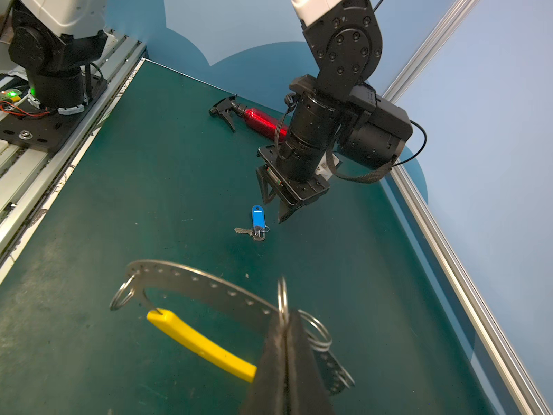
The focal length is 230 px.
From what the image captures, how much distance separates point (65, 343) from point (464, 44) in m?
0.93

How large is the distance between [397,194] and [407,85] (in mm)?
346

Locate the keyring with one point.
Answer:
(198, 286)

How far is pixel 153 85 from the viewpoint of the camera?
52.2 centimetres

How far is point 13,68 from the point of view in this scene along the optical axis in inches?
13.67

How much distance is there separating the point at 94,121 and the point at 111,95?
0.261 feet

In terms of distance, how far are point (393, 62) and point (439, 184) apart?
15.42 inches

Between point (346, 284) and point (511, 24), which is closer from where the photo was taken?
point (346, 284)

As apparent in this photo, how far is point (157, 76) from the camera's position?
54.4cm

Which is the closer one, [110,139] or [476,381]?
[110,139]

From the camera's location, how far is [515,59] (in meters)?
0.47

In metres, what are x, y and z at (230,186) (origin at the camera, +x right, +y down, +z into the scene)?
(-0.090, -0.041, 0.452)

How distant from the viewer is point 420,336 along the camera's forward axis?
0.45 meters

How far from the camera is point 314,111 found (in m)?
0.26

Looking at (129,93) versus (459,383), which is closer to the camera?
(459,383)

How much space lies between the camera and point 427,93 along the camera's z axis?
65.0cm

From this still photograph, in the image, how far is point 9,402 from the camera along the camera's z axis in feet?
0.69

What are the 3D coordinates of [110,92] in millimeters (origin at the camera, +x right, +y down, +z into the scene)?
(-328, -214, 449)
